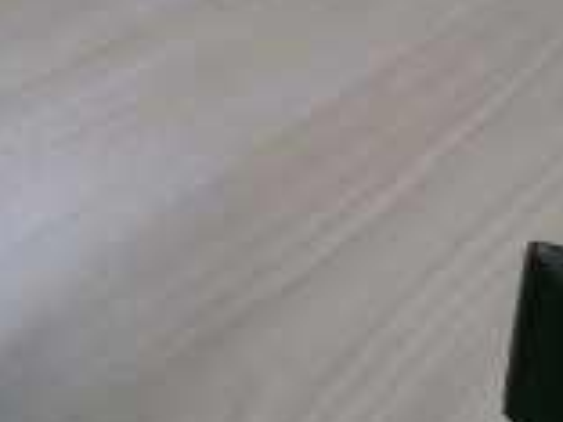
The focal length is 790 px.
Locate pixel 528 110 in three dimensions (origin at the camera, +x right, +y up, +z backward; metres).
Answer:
(0.064, 0.027, -0.224)

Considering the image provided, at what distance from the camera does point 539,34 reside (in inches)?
9.55

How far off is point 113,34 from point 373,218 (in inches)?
2.79

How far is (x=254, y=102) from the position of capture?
0.181m

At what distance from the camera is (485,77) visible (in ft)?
0.729

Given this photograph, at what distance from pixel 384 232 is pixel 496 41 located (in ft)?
0.266

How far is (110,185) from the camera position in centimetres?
15.4

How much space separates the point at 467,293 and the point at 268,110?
61 mm

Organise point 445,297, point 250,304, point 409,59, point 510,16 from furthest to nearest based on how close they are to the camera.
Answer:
point 510,16 → point 409,59 → point 445,297 → point 250,304

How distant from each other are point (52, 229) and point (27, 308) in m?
0.017

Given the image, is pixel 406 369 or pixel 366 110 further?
pixel 366 110

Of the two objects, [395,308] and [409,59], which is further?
[409,59]

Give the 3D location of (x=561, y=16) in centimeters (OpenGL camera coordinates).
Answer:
(8.1, 5.8, -25.1)

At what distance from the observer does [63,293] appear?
0.139 meters

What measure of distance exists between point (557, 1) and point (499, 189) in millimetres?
82

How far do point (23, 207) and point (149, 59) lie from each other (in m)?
0.048

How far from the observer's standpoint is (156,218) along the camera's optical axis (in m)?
0.155

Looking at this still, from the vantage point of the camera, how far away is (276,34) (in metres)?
0.194

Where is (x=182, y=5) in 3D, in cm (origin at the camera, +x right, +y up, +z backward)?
(-2.4, 4.8, -18.4)

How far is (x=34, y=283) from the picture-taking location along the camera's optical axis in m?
0.137

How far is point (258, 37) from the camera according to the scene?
19.1cm

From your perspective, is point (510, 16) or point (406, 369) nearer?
point (406, 369)

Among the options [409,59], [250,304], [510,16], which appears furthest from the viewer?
[510,16]
